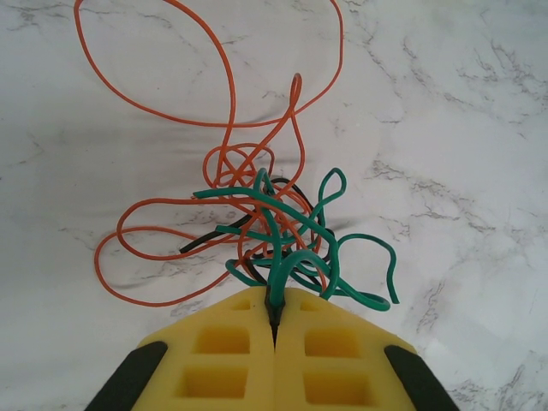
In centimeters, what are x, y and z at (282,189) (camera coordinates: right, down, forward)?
(0.6, -0.9, 19.9)

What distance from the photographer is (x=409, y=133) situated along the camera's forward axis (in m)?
0.249

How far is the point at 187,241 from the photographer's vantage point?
18.4 centimetres

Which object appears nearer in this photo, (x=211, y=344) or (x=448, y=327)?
(x=211, y=344)

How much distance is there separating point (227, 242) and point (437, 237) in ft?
0.519

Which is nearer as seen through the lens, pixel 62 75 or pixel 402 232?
pixel 62 75

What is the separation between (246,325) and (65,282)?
0.133 meters

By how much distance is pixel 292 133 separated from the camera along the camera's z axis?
0.705 ft

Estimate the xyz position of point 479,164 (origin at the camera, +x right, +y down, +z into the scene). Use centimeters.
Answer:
(16.9, -3.3, 27.0)

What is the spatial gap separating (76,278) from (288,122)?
0.490ft

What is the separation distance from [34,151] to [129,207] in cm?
5.2

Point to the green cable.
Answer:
(277,241)

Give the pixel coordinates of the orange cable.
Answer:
(232,111)

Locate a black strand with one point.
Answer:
[196, 243]

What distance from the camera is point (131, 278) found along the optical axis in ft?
0.566

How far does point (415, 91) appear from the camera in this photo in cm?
25.6

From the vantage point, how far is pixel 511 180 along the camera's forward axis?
0.925 feet

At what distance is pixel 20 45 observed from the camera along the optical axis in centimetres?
16.7

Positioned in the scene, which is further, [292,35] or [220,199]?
[292,35]

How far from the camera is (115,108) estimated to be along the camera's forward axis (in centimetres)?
18.0
